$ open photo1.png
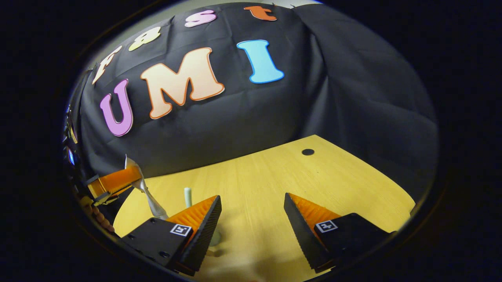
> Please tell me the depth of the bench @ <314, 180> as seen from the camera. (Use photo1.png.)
0.31 m
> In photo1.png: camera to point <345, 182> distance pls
0.25 m
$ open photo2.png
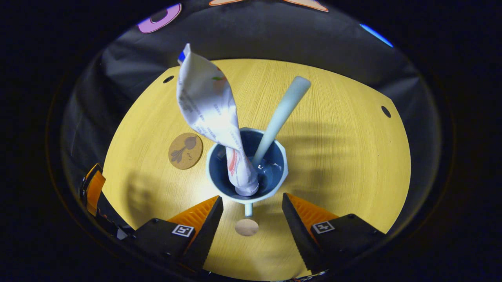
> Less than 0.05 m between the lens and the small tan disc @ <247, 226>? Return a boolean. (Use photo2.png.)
False
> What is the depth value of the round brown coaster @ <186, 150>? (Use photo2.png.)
0.22 m
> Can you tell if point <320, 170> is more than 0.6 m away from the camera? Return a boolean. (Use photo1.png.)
False
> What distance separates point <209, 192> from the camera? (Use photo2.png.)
0.19 m
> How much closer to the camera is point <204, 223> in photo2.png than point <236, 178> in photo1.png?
0.34 m
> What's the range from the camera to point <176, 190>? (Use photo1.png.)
0.40 m
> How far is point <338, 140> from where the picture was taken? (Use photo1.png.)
0.59 m
